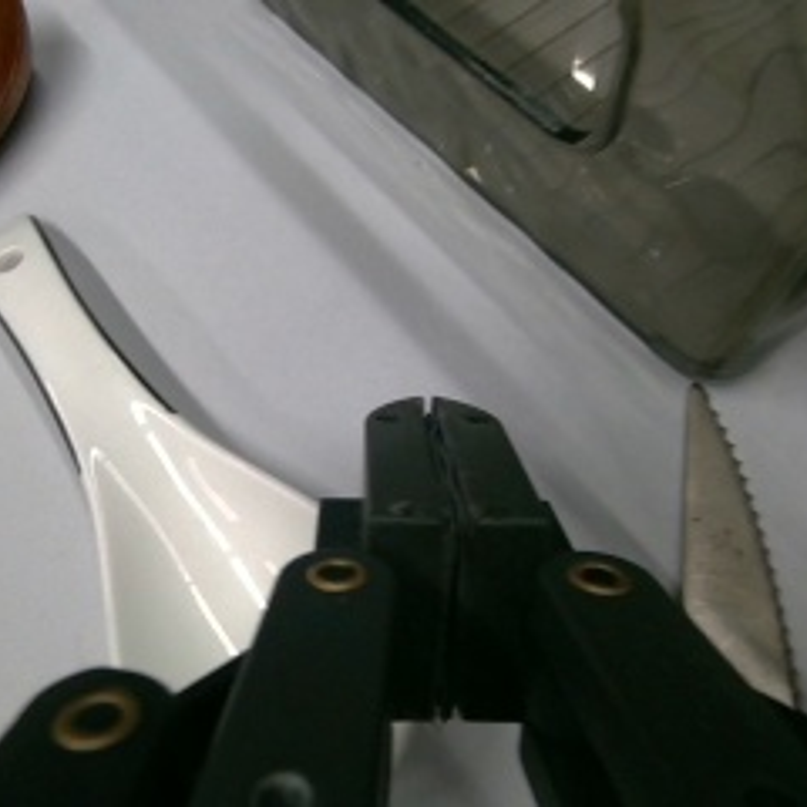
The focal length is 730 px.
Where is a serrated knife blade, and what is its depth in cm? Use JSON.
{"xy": [727, 576], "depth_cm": 11.2}
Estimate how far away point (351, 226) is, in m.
0.149
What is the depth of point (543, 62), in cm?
16.0
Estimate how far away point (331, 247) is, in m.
0.148
